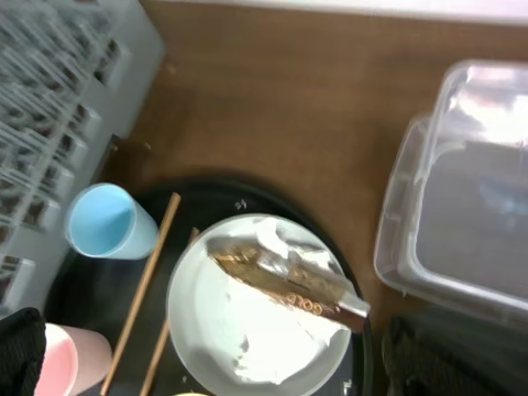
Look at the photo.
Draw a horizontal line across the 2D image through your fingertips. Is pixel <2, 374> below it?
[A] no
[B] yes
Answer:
[B]
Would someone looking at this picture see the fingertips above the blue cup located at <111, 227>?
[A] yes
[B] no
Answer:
[B]
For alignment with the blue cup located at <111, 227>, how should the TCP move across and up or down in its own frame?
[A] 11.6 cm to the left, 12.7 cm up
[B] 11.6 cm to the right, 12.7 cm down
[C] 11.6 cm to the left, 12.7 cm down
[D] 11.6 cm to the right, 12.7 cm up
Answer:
[C]
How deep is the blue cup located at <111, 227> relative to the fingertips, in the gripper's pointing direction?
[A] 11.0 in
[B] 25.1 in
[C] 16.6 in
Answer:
[A]
